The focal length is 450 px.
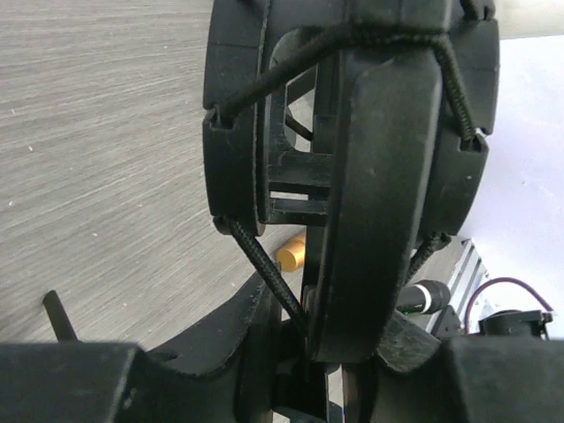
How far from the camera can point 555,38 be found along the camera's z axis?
639mm

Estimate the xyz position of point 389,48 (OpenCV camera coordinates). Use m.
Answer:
(0.015, -0.022, 0.060)

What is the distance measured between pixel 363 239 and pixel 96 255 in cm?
28.7

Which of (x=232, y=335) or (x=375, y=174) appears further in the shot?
(x=232, y=335)

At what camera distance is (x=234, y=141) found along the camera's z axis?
0.080 metres

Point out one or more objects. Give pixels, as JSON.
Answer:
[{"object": "ring", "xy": [352, 152]}]

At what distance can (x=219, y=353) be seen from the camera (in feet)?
0.245

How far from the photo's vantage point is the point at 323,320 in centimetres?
7.2

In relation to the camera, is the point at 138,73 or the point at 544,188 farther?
the point at 544,188

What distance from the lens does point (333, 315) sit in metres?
0.071

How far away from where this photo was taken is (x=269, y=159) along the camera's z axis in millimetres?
92

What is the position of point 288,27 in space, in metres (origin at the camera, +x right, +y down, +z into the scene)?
(0.001, -0.034, 0.082)

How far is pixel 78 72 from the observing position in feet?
1.167

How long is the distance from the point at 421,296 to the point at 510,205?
339 mm

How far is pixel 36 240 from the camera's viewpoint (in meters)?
0.293

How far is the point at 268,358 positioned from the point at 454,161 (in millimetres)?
67

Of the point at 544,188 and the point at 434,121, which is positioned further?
the point at 544,188

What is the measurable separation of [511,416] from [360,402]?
0.195ft
